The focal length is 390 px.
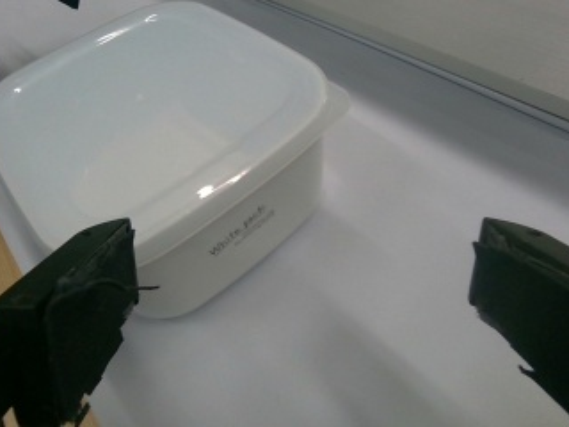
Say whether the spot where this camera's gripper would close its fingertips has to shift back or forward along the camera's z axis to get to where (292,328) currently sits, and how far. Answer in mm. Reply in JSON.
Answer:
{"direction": "forward", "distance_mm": 42}

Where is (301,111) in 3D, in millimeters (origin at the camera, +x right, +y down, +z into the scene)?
(6, -36, 137)

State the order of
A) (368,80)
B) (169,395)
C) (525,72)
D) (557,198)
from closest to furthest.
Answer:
(169,395)
(557,198)
(525,72)
(368,80)

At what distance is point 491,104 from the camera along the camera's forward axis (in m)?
0.212

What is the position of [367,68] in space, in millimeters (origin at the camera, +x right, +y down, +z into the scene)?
(51, -90, 242)

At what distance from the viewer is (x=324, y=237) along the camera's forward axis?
0.579ft

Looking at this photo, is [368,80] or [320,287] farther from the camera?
[368,80]

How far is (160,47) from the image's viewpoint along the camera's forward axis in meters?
0.164

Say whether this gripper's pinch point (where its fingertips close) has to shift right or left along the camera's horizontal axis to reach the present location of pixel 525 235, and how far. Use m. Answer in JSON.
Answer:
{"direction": "right", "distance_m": 0.046}

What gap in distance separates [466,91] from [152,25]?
170 millimetres

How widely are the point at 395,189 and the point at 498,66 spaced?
9.0 cm

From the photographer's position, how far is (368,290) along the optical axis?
160 millimetres

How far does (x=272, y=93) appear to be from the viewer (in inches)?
5.73

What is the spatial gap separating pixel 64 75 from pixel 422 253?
17.0cm

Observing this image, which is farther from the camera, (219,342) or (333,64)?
(333,64)

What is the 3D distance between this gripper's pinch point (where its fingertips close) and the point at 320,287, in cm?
5.7

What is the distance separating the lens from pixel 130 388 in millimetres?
147

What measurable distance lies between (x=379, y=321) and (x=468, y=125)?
0.119 meters

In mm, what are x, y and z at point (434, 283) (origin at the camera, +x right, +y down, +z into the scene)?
(61, 28, 159)

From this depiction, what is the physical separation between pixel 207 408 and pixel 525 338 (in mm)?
109

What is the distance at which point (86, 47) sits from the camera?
165 mm

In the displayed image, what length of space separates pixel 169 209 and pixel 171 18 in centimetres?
10.7

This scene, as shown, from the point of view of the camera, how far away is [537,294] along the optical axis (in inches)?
2.94

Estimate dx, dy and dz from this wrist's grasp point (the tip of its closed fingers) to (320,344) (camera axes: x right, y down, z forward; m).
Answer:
(0.010, 0.044, 0.037)

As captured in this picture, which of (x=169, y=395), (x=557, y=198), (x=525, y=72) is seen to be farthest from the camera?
(x=525, y=72)

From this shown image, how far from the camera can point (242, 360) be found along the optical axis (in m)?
0.150

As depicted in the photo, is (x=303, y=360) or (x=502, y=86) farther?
(x=502, y=86)
